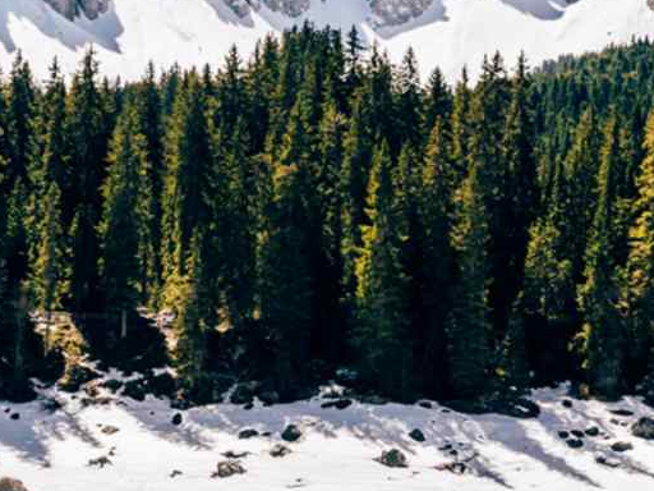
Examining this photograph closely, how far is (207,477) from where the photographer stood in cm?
7419

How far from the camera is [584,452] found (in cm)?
7976

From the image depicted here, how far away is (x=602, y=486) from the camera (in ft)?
243

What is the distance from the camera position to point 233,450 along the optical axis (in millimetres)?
78961

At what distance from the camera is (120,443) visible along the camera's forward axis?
7964 cm

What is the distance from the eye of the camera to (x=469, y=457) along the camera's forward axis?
78.3 meters
